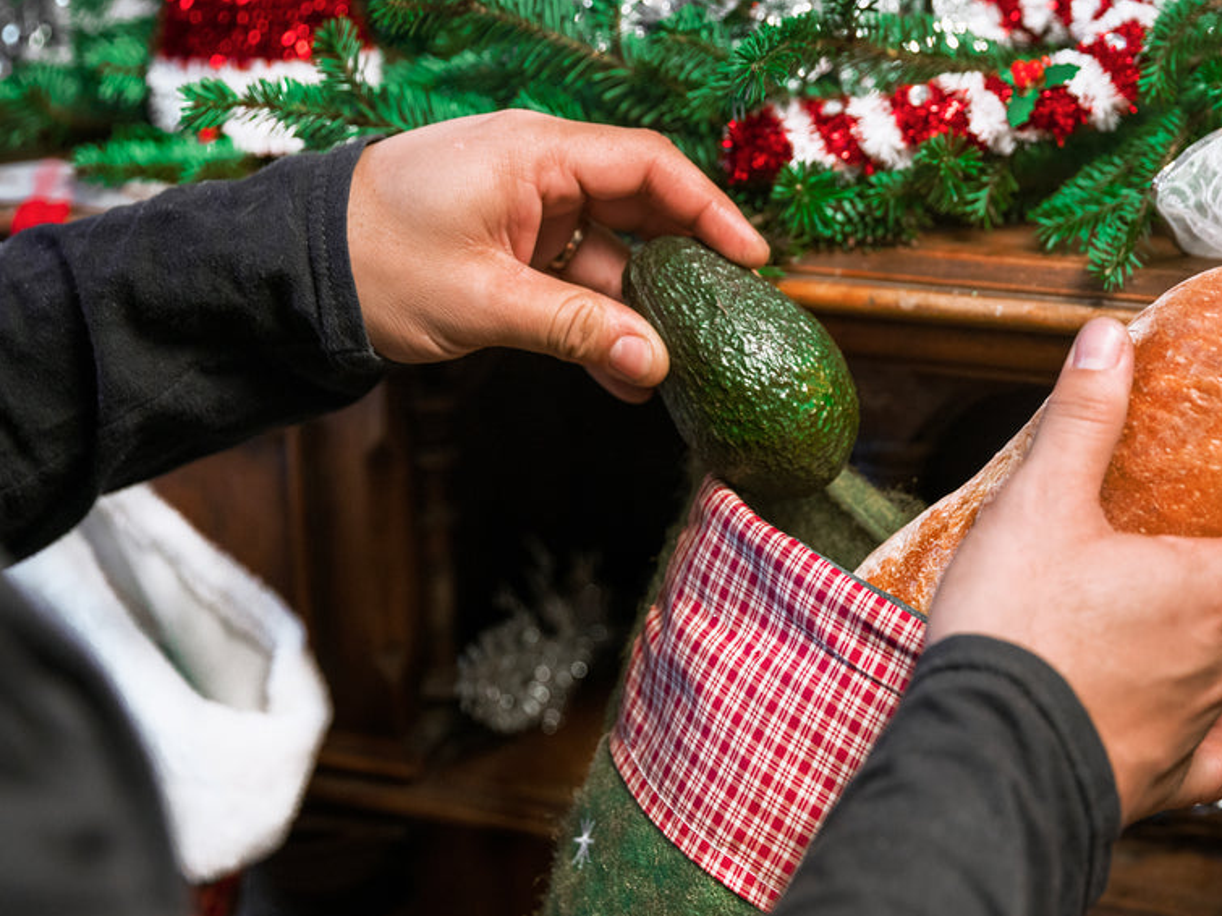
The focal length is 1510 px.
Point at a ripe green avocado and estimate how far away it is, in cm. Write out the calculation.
Location: (746, 369)
Opposite edges: (653, 240), (827, 483)
Size in the image = √((827 - 653)² + (483 - 240)²) = 299 px
Real size ≈ 10.8 cm
Depth = focal length × real size / size in the image = 1510 × 10.8 / 299 = 54.5 cm
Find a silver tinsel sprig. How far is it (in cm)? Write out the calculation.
Location: (536, 649)
Opposite edges: (484, 725), (596, 560)
Size in the image = √((596 - 484)² + (725 - 560)²) = 199 px
Real size ≈ 11.8 cm
Depth = focal length × real size / size in the image = 1510 × 11.8 / 199 = 89.5 cm
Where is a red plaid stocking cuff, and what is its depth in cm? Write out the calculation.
Location: (756, 695)
Opposite edges: (724, 882), (782, 533)
Size in the image = √((782 - 724)² + (882 - 533)²) = 354 px
Real size ≈ 12.3 cm
Depth = focal length × real size / size in the image = 1510 × 12.3 / 354 = 52.5 cm
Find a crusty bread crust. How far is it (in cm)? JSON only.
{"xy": [1198, 408], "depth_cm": 47.1}
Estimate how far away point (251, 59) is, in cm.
72.9
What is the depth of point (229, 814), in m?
0.729
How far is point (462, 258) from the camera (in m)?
0.600
